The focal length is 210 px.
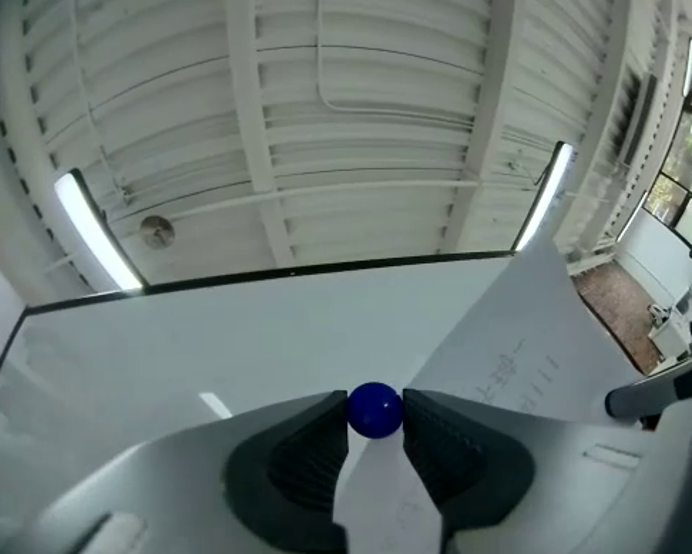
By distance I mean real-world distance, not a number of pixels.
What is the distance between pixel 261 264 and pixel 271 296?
5.147 ft

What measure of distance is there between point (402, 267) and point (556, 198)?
2.152 meters

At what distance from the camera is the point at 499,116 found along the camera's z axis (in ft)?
3.403

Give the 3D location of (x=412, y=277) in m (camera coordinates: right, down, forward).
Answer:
(0.097, 0.000, 0.306)

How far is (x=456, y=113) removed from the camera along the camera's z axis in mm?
1169

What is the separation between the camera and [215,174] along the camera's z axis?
1192 mm

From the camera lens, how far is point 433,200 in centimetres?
163.8

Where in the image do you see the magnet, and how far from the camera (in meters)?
[375,409], 0.088 meters

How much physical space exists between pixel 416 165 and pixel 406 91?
1.686 ft

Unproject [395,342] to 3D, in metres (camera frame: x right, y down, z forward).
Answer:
(0.054, 0.073, 0.227)

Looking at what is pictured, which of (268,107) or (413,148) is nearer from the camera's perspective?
(268,107)

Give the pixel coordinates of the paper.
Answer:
[523,348]

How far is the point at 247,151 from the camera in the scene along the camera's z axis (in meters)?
0.996

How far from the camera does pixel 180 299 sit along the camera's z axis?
0.831ft

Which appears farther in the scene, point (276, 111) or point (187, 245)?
point (187, 245)

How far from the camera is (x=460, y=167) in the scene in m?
1.464

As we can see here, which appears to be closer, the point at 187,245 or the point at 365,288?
the point at 365,288

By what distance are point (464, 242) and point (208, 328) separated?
2001 mm

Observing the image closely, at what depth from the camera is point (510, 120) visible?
119.1 centimetres
